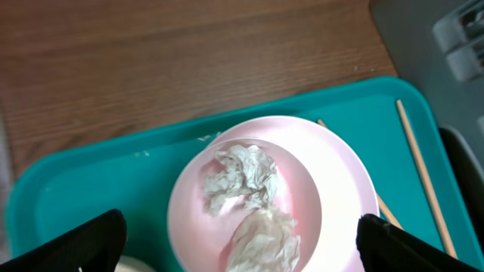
### State whether the fingertips appear to the right or left of the white paper at column 265, row 252 in the image.
left

### which way sideways does the pale pink plate at column 200, row 231 need to go in the picture to line up with the gripper?
right

